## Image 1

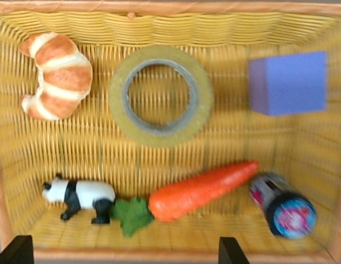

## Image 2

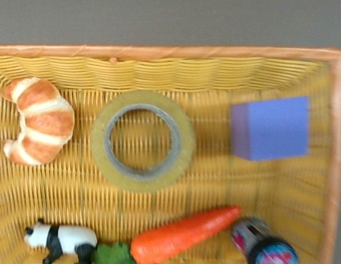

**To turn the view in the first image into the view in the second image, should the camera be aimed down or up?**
up

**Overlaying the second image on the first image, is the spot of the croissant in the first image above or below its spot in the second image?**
above

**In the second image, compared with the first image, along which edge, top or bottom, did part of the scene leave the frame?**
bottom

